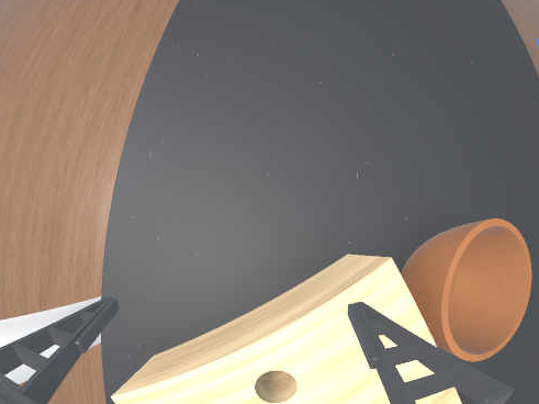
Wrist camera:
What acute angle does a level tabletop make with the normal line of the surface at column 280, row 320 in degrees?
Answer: 0°
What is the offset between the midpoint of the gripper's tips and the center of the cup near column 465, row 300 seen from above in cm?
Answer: 14.9 centimetres
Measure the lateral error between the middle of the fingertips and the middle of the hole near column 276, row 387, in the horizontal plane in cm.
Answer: 4.9 centimetres
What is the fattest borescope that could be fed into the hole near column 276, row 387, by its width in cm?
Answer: 2.0 centimetres
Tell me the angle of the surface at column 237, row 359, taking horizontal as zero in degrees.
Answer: 1°
